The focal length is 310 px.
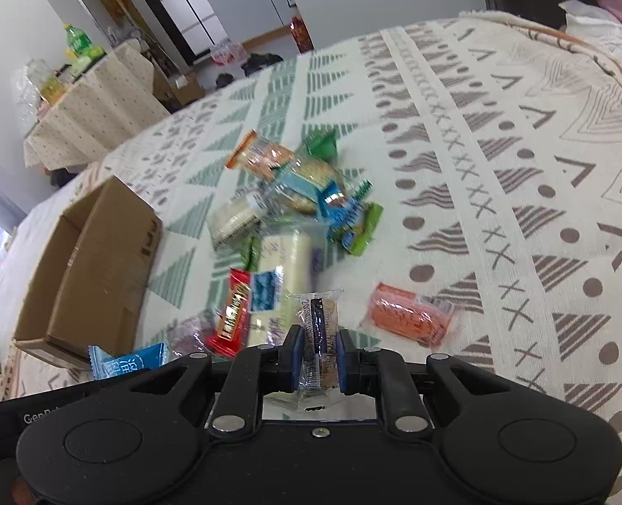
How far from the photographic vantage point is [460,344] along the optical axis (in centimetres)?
16.6

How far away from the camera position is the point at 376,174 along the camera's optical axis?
27.3 centimetres

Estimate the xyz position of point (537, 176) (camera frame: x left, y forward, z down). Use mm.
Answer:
(-186, 201, -64)

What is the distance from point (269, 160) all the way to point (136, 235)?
16.6 cm

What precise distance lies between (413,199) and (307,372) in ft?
0.56

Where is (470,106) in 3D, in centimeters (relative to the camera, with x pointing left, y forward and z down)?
(-17.0, 27.6, -15.9)

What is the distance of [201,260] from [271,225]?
10.8cm

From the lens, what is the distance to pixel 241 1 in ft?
6.11

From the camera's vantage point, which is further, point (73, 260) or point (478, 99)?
point (478, 99)

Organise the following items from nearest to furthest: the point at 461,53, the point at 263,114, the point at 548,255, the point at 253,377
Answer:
the point at 253,377, the point at 548,255, the point at 461,53, the point at 263,114

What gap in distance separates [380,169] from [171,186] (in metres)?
0.30

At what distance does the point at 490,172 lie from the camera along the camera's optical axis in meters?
0.22

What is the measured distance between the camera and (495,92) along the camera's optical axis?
27.1cm

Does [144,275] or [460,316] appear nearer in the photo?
[460,316]

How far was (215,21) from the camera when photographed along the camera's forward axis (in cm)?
234.3

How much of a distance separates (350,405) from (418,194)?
0.17 m

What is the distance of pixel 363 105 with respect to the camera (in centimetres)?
34.6

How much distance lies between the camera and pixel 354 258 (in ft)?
0.76

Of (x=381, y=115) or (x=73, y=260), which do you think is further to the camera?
(x=381, y=115)

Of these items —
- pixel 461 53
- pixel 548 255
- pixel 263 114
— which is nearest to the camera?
pixel 548 255

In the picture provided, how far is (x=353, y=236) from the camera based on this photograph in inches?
9.17

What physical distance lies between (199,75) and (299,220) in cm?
275.6

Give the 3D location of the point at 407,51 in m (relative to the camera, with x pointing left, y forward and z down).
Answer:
(-0.146, 0.389, -0.310)
